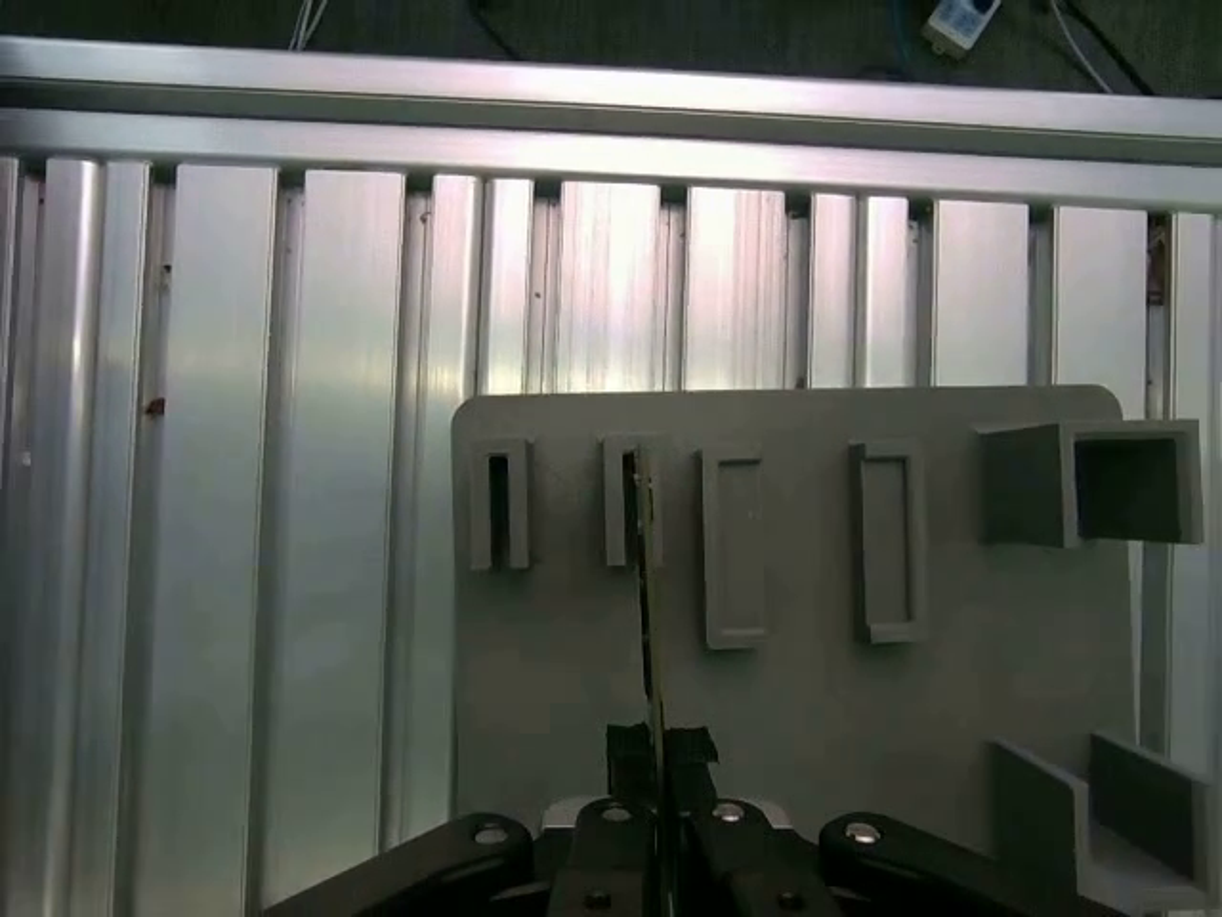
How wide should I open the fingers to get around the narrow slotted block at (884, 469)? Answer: Looks like 2.0 centimeters.
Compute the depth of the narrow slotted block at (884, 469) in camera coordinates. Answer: Close to 22.3 centimeters.
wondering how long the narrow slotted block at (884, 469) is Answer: It's 5.8 centimeters long.
